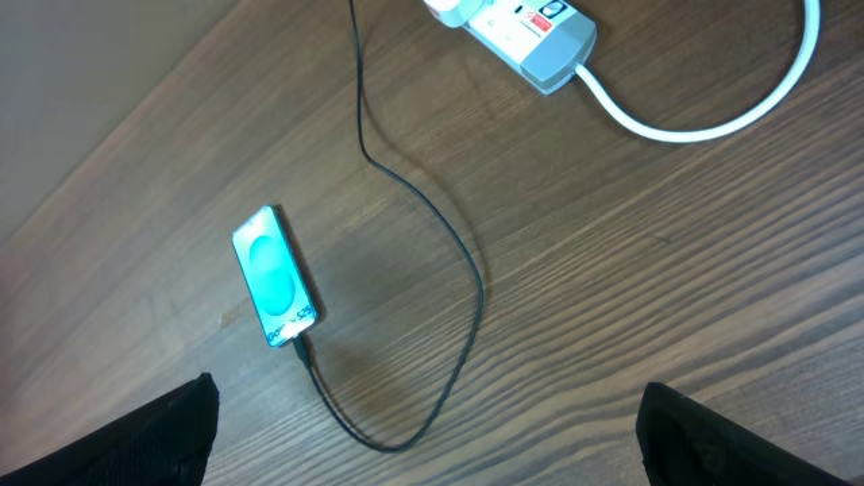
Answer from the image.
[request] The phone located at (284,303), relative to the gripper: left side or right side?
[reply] left
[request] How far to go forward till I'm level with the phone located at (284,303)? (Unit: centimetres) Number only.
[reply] 31.3
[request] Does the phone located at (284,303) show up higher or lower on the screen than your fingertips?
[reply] higher
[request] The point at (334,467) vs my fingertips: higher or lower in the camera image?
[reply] lower
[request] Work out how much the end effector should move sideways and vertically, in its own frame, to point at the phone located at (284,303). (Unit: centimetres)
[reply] 15.1 to the left; 17.5 down
